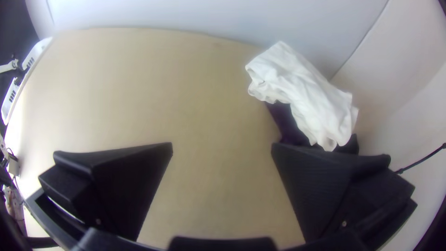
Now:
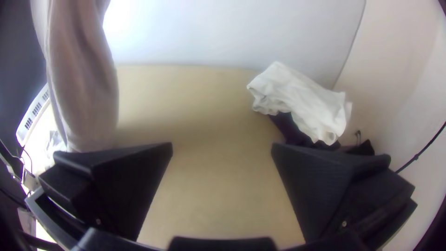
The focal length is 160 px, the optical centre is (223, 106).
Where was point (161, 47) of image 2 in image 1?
[152, 9]
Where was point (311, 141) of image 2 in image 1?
[308, 142]
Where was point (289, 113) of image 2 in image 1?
[288, 104]
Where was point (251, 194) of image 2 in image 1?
[237, 192]
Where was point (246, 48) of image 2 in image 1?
[248, 19]
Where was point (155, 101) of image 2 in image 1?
[139, 73]
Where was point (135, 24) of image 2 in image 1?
out of view
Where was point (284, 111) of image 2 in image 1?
[282, 102]
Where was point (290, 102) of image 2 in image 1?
[293, 95]
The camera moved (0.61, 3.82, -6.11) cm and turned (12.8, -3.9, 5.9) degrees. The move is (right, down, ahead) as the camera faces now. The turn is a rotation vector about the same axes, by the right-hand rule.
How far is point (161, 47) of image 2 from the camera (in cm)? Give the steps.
Match in image 1: (152, 9)
Lens distortion: too large to triangulate
Depth by eye ≈ 67.0 cm
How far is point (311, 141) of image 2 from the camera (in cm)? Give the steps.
Match in image 1: (308, 142)
Lens distortion: too large to triangulate
Depth by eye ≈ 32.4 cm
